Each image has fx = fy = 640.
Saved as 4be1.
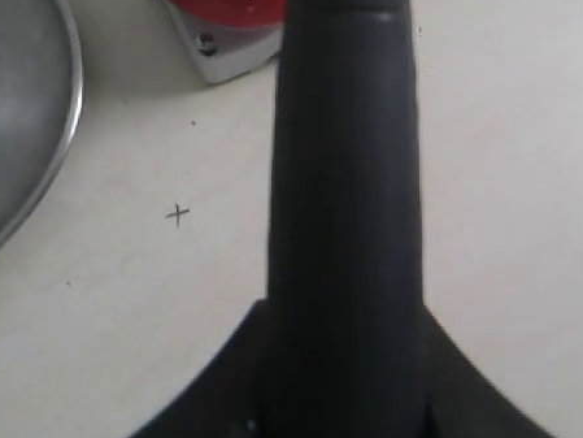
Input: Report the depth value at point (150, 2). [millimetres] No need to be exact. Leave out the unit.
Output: 310
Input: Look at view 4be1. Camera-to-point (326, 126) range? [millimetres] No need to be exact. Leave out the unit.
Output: 75
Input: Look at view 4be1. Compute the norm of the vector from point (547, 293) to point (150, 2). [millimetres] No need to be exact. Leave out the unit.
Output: 229
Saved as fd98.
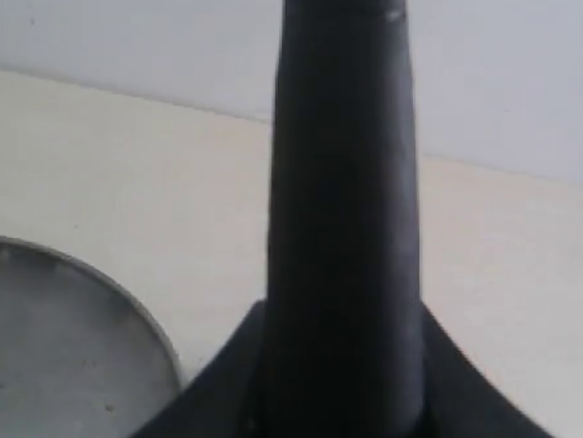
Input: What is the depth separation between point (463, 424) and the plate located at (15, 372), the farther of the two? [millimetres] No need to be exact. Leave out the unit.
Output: 253
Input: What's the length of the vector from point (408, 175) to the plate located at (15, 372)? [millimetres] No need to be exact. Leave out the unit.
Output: 300
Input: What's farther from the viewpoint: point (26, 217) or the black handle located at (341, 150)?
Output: point (26, 217)
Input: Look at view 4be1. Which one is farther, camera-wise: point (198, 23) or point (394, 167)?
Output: point (198, 23)
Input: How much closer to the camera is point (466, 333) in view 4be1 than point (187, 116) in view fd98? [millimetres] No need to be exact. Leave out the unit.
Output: 266
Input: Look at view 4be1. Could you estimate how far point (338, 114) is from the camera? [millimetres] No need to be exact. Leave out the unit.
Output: 75
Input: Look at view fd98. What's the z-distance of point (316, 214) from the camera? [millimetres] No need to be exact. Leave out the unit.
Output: 75
